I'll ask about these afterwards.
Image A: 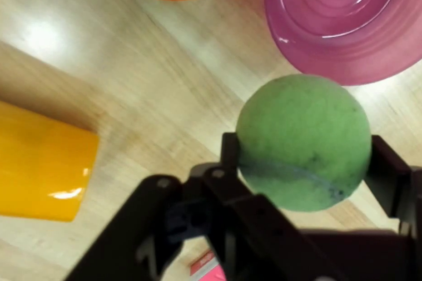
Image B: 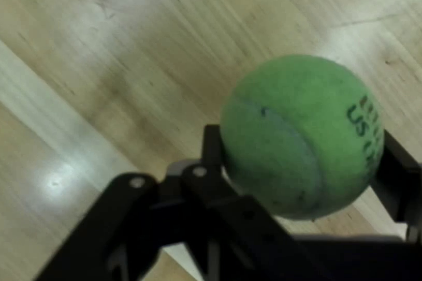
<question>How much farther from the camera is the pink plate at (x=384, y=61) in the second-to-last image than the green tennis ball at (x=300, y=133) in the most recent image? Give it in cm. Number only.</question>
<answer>9.3</answer>
